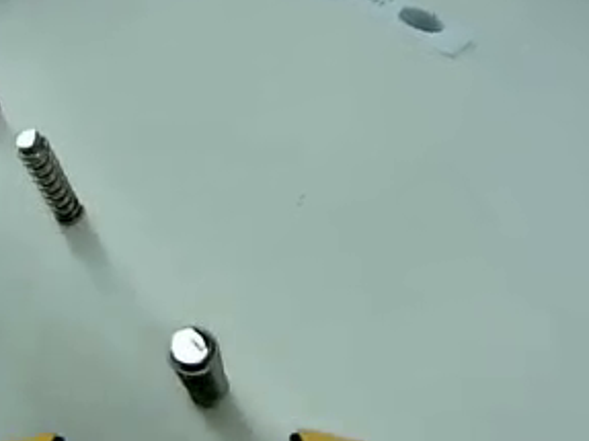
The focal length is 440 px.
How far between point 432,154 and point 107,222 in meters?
0.189

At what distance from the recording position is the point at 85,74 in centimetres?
27.7

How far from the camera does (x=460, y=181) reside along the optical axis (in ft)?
0.789

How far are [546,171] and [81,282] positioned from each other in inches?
11.41

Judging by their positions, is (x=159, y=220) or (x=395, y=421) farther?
(x=159, y=220)

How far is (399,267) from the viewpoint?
0.206 m

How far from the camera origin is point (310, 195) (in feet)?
0.739

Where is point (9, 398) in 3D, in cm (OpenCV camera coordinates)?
(-12.2, 8.1, 14.9)

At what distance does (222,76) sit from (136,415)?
0.710 ft

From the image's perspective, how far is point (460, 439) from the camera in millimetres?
161

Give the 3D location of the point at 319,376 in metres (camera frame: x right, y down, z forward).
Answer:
(0.012, 0.064, 0.173)

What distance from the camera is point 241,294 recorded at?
19.1 centimetres

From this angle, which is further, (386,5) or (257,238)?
(386,5)

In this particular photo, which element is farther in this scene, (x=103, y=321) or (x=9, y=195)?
(x=9, y=195)

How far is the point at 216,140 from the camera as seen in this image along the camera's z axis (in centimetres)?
24.3

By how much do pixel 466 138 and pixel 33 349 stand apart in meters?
0.274

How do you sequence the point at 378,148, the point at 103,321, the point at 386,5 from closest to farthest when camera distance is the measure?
the point at 103,321 → the point at 378,148 → the point at 386,5

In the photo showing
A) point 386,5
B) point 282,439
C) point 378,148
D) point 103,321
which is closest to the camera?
point 282,439

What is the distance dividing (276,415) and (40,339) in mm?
112

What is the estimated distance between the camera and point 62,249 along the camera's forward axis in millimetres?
195

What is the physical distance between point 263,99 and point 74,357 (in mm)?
188

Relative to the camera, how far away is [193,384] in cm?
13.2

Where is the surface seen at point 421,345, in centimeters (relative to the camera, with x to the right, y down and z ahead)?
(6.0, 5.4, 18.4)
